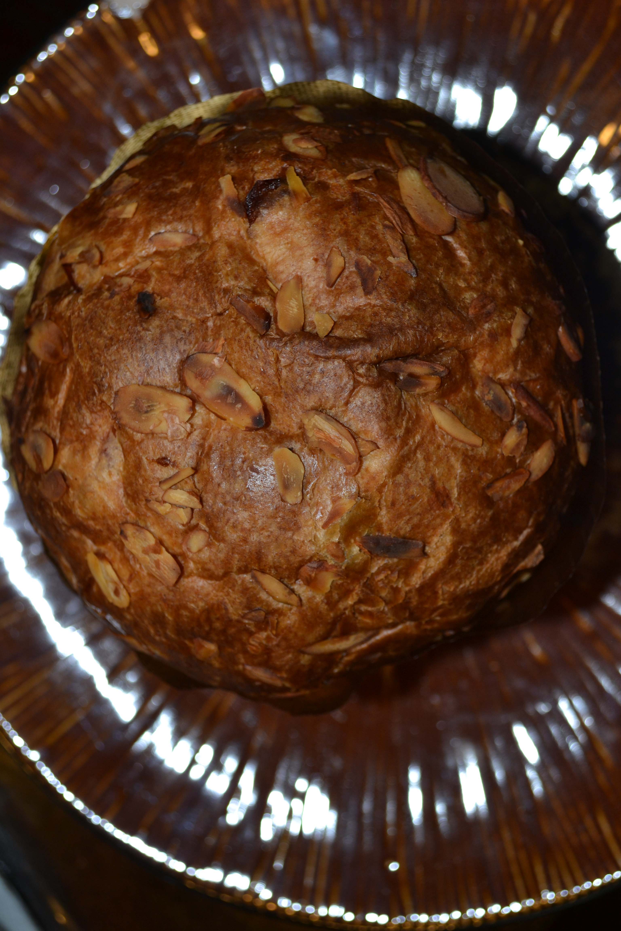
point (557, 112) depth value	10.1in
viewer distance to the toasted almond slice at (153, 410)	7.2in
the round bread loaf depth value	7.1in
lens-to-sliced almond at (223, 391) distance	7.1in
